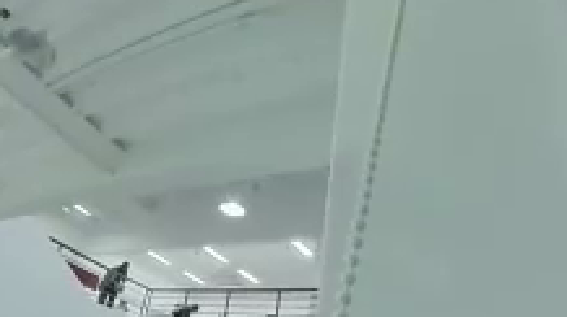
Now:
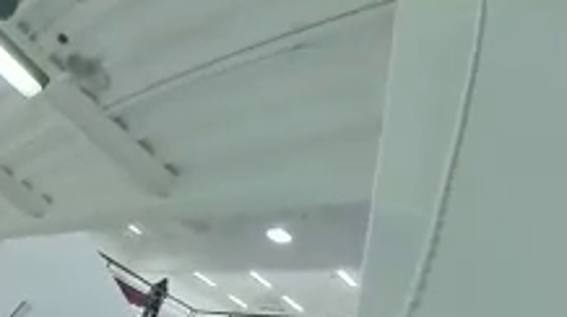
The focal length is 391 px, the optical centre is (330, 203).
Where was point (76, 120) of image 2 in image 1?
[21, 98]
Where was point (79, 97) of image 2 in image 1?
[23, 74]
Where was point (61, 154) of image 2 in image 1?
[5, 136]
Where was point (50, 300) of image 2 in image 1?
[3, 288]
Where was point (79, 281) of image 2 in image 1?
[31, 268]
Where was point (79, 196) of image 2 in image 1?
[26, 178]
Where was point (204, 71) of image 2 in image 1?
[152, 42]
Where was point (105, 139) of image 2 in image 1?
[51, 116]
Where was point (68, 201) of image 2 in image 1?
[15, 184]
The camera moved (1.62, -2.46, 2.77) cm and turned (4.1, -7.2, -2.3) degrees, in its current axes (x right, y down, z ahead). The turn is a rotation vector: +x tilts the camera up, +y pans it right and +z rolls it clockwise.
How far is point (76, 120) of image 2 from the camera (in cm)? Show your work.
Match in image 1: (21, 98)
Lens distortion: too large to triangulate
Depth by eye ≈ 183.6 cm
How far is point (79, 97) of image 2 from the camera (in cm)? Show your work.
Match in image 1: (23, 74)
Lens distortion: too large to triangulate
Depth by eye ≈ 182.3 cm
